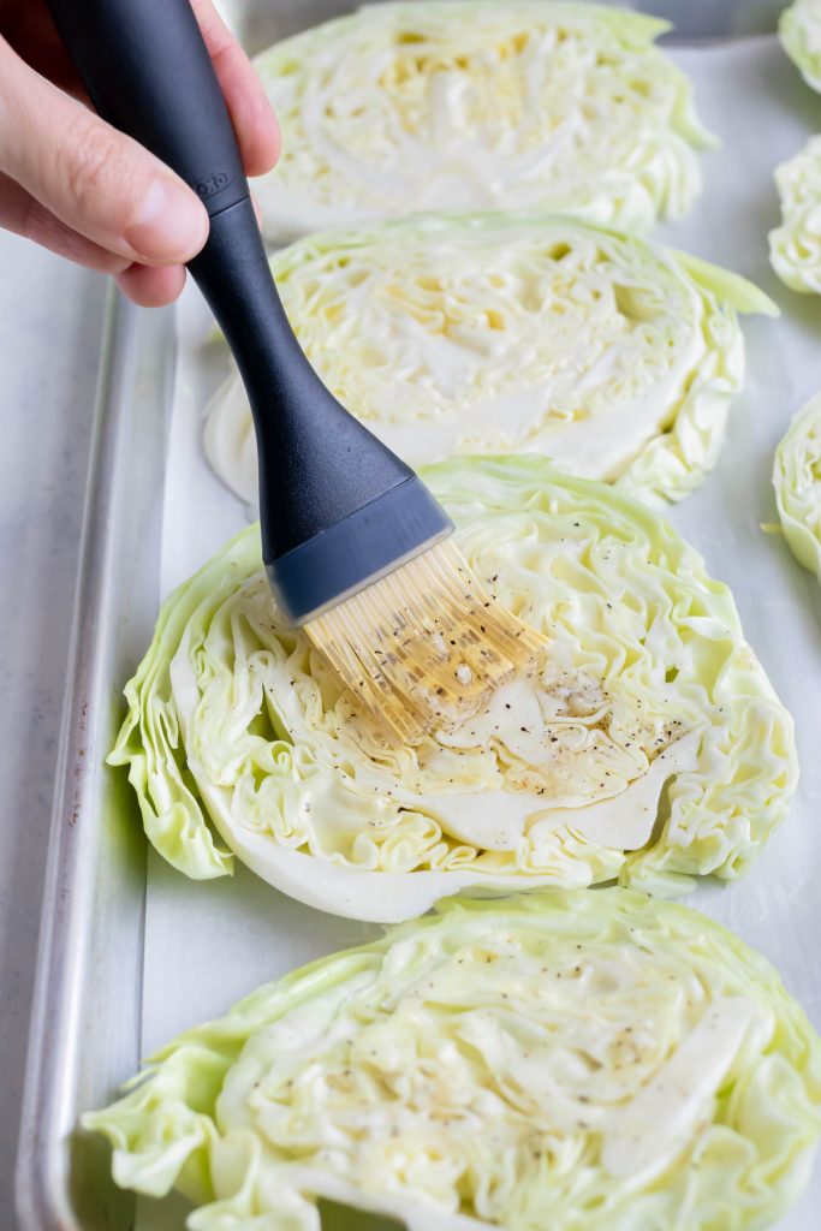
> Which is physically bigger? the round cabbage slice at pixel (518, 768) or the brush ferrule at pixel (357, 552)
The round cabbage slice
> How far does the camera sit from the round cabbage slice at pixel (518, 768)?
0.433 m
